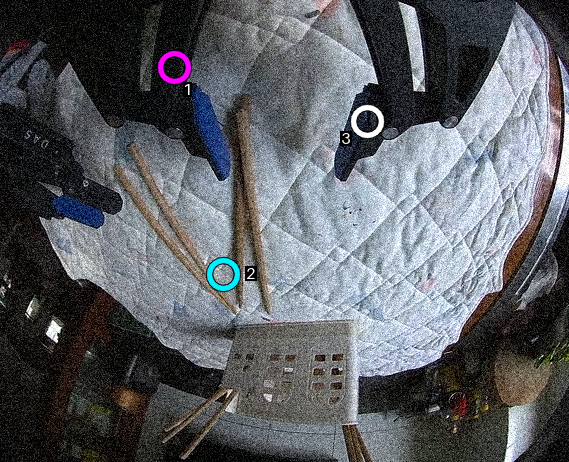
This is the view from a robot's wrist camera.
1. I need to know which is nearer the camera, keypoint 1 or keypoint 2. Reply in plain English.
Looks like keypoint 1.
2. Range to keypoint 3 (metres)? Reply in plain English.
Its depth is about 0.066 m.
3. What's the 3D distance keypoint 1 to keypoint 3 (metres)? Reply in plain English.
About 0.065 m, straight-line.
